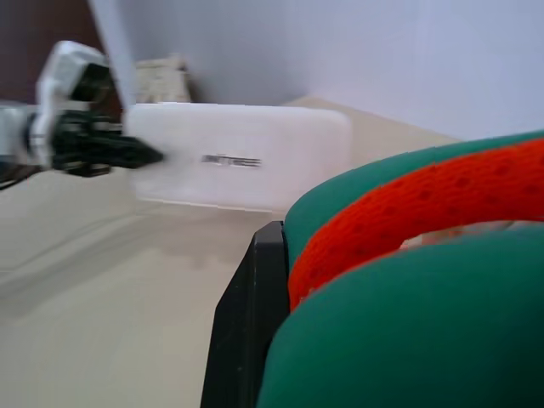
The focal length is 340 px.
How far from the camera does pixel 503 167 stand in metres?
0.06

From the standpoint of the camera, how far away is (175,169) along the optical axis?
0.32 metres

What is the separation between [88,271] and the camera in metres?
0.38

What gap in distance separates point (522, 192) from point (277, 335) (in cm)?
5.2

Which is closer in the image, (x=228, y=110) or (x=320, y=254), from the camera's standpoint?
(x=320, y=254)

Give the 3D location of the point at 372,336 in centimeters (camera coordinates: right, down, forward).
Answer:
(1.6, 2.0, 4.9)

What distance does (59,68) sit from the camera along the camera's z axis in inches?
11.49

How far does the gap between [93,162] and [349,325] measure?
0.32 m

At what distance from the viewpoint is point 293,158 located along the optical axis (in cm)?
29.6

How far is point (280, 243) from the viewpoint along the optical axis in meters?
0.08

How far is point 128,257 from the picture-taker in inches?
15.63

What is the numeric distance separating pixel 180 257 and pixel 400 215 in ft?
1.15

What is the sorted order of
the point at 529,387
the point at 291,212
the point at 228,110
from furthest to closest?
the point at 228,110
the point at 291,212
the point at 529,387

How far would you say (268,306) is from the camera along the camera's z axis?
0.213 ft

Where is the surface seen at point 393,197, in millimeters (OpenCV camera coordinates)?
(24, -1, 65)

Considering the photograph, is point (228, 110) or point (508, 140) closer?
point (508, 140)

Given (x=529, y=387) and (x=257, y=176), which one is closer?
(x=529, y=387)

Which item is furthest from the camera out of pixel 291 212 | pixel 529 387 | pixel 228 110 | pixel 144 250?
pixel 144 250

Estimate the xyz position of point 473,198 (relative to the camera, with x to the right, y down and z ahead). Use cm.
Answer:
(3.9, -0.1, 6.2)

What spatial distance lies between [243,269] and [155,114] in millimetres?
258

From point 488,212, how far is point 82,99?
1.136 feet

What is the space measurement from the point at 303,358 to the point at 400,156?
4.8 cm

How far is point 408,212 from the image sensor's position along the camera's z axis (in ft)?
0.21
